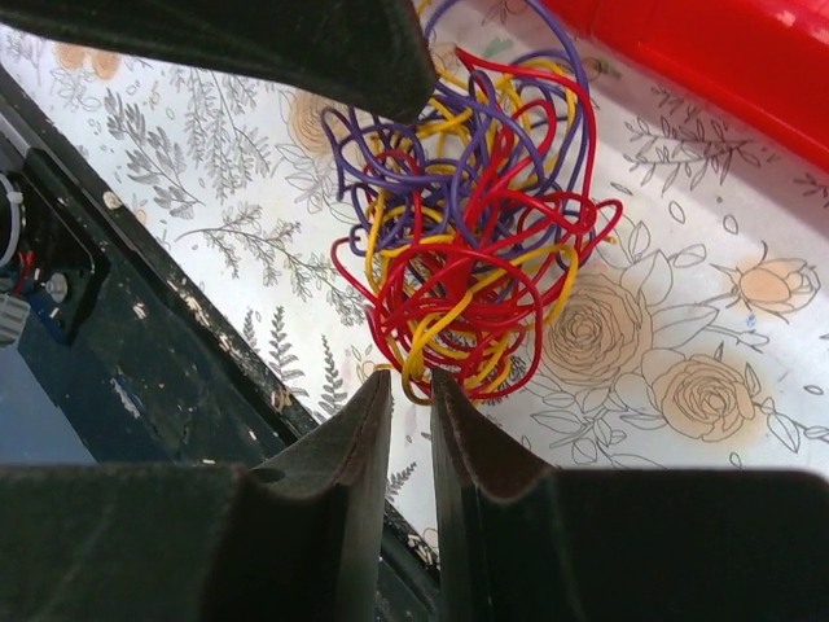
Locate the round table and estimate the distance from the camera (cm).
I'd need a view that shows the round table, and this one doesn't.
